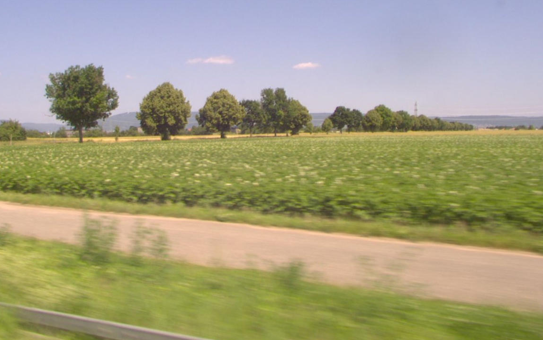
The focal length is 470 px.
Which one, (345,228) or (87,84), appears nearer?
(345,228)

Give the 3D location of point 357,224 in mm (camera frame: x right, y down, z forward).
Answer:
(1497, 925, 8680)

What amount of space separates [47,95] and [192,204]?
216ft

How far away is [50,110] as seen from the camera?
68.7 metres

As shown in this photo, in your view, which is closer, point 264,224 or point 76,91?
point 264,224

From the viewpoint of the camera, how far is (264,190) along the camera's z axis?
36.1ft

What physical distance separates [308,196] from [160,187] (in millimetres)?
3903

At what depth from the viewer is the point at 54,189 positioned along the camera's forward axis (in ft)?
44.7

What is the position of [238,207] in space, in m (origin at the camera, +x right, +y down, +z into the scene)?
(-0.84, 0.87, 11.38)

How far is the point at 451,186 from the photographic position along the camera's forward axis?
11.7 meters

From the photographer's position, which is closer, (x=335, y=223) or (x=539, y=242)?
(x=539, y=242)

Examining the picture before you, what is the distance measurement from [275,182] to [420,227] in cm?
459

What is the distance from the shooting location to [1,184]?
1476cm

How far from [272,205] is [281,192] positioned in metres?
0.61

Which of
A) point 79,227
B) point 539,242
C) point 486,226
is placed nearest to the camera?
point 539,242

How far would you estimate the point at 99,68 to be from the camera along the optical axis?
71.3m

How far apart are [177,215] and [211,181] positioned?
7.29 ft

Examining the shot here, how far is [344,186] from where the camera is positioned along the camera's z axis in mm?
11200

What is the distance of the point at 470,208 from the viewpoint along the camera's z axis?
960cm

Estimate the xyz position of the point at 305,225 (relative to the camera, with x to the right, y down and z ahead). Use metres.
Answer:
(0.60, 0.97, 8.75)

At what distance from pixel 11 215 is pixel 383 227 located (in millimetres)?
7569

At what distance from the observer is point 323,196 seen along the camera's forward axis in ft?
34.9

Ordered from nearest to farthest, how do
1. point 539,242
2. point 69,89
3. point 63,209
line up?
point 539,242
point 63,209
point 69,89
